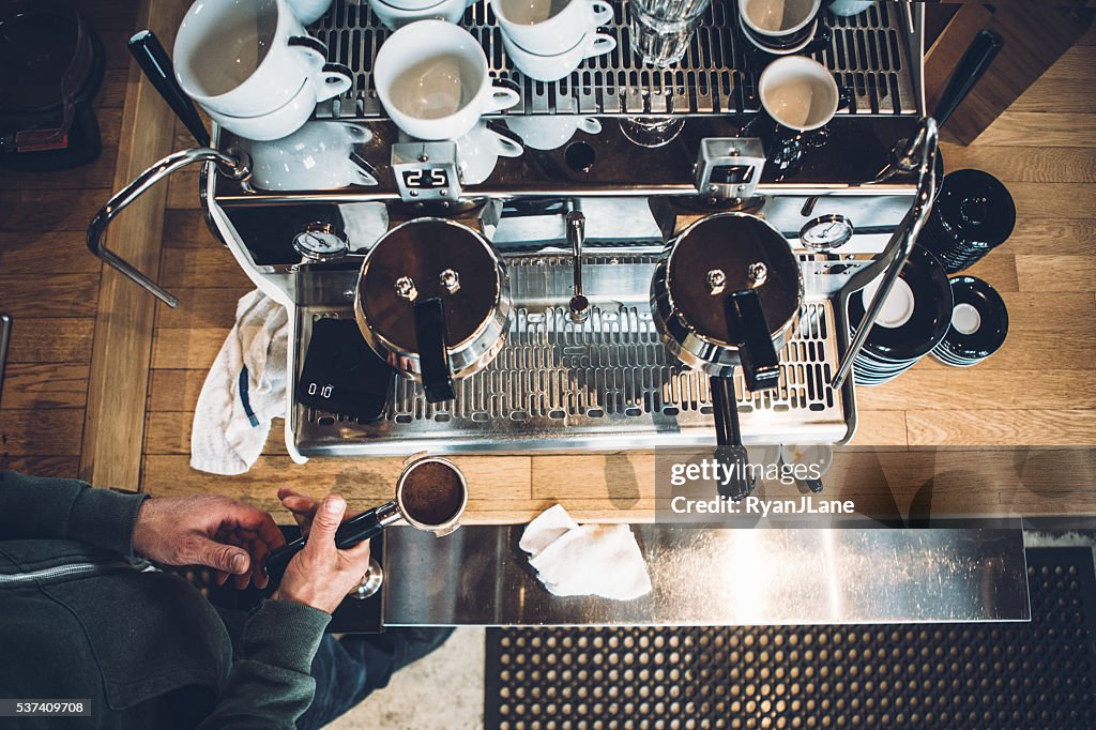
Operator: Does the black saucer at <918, 320> measure less than 0.064 m from side to side?
Robot: No
Operator: I'd like to know the width of the white coffee cup at <437, 81>. Measure in m.
Robot: 0.104
Operator: how far apart the metal pipe at <900, 239> and the black saucer at <918, 320>
Measure in m.
Robot: 0.283
Operator: Which of the two, the folded white cloth at <241, 390> or the white coffee cup at <437, 81>, is further from the camera?
Robot: folded white cloth
Operator: Before I do anything, I need to know how wide the folded white cloth at <241, 390> is. Measure in m.
Robot: 0.099
Operator: Estimate how far from the lens the drip tray is. Measure in m.
Robot: 0.948
Operator: If I'm looking through this camera, how far away is the black saucer at <918, 320>, in m?
Robot: 1.025
